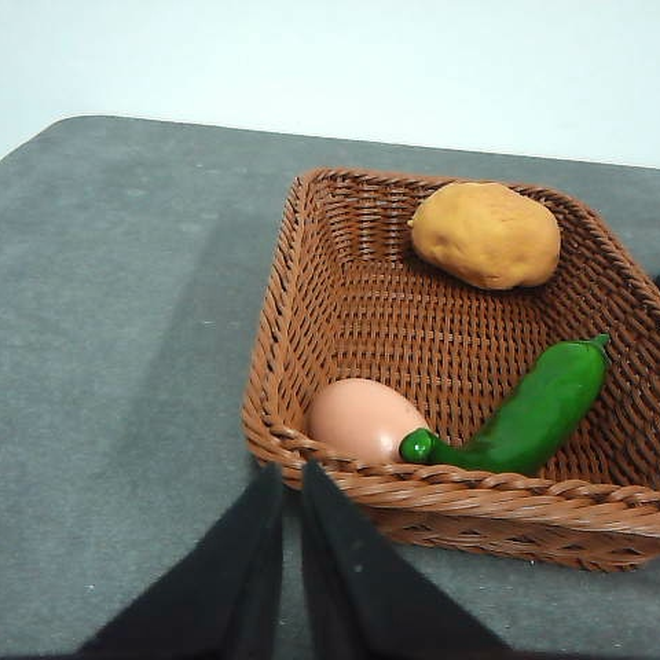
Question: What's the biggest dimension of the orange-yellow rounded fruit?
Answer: Probably 9.2 cm.

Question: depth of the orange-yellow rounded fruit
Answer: 37.1 cm, roughly.

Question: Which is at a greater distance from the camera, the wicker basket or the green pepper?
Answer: Probably the wicker basket.

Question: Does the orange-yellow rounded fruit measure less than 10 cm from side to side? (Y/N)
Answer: Y

